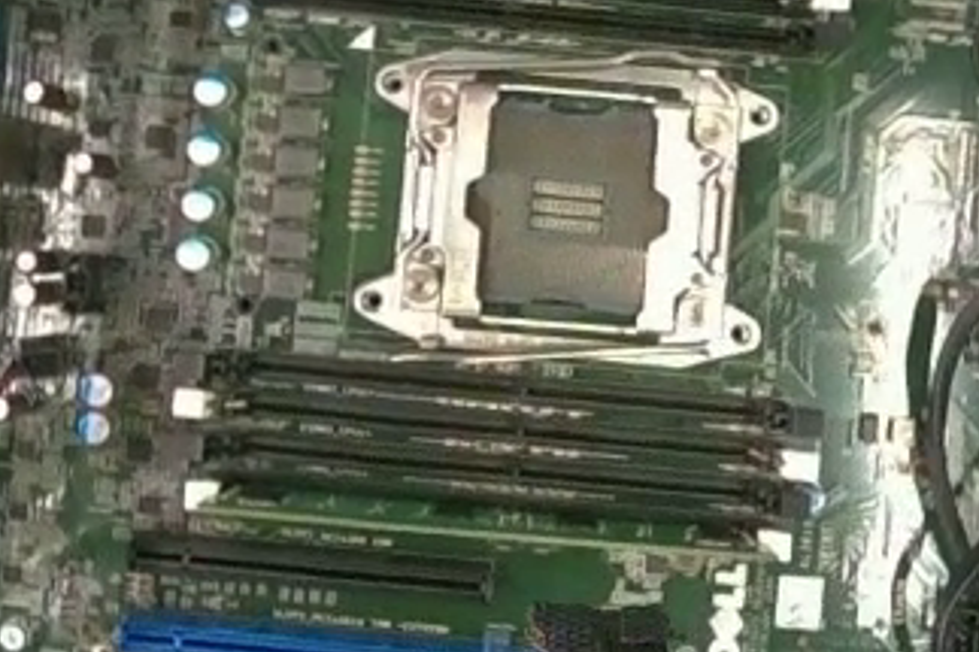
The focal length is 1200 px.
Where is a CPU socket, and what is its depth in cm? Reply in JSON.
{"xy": [565, 183], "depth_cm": 30.4}
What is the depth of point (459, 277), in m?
0.297
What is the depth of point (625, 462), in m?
0.302
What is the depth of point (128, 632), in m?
0.292
